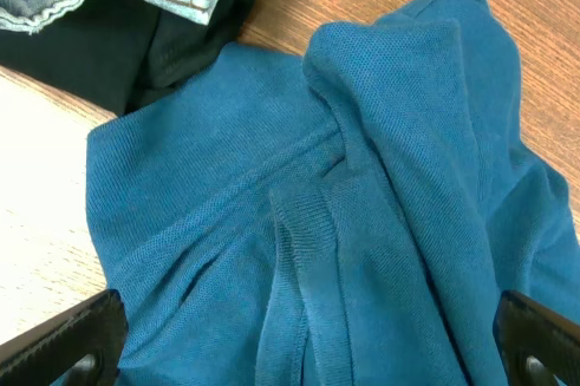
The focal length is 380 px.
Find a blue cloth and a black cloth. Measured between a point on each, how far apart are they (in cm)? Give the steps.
Blue cloth: at (327, 202), depth ≈ 15.4 cm
Black cloth: at (119, 51), depth ≈ 16.1 cm
Difference across the image ≈ 10.8 cm
Depth difference = 16.1 − 15.4 = 0.7 cm
Distance = √(difference across the image² + depth difference²) = √(10.8² + 0.7²) = 10.8 cm
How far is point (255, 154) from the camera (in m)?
0.182
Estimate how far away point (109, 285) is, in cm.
16.0
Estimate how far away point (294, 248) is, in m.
0.151
